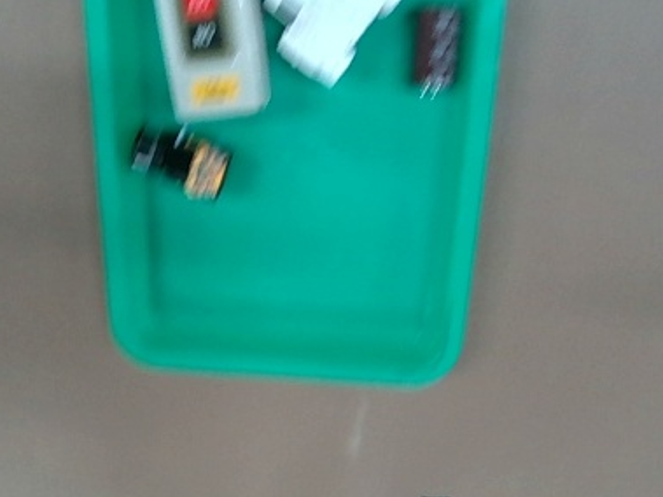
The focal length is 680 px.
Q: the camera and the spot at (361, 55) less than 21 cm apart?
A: nope
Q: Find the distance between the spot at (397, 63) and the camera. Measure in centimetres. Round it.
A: 46 cm
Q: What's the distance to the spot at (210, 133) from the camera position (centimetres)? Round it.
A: 48 cm
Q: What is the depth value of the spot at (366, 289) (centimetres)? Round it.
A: 52 cm
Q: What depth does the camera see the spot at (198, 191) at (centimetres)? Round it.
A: 46 cm
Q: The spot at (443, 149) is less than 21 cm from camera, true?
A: nope
